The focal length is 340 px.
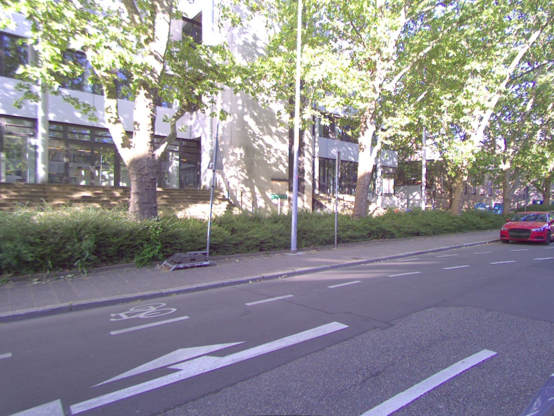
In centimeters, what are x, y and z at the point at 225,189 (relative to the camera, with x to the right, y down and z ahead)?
(-284, -101, 1920)

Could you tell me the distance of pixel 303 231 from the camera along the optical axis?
11.6 metres

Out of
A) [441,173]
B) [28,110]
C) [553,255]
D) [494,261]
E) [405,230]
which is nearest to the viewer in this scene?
[494,261]

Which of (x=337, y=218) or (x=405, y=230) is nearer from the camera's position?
(x=337, y=218)

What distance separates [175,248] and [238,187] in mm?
10768

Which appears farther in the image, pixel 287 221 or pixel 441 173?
pixel 441 173

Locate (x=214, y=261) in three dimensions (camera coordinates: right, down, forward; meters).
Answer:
(-1.50, 1.25, 8.38)

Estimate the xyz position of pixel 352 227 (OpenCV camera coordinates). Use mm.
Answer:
(2909, 718, 13186)

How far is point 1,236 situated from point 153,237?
8.92ft

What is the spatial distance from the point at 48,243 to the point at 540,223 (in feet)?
57.7

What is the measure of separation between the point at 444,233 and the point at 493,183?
54.1m

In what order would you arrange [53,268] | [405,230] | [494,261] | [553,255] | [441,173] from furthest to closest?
[441,173] → [405,230] → [553,255] → [494,261] → [53,268]

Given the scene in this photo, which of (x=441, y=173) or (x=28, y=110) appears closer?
(x=28, y=110)

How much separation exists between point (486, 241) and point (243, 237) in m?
11.6

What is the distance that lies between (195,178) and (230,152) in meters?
6.66

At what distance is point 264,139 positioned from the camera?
65.1 feet

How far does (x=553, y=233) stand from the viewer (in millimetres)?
14370

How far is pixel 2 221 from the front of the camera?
6.57 meters

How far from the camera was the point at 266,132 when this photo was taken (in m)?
20.0

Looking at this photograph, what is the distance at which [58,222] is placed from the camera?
7.24 meters

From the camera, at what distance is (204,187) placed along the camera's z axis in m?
20.6

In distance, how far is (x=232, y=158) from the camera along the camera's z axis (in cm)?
1911

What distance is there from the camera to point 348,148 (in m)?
31.8
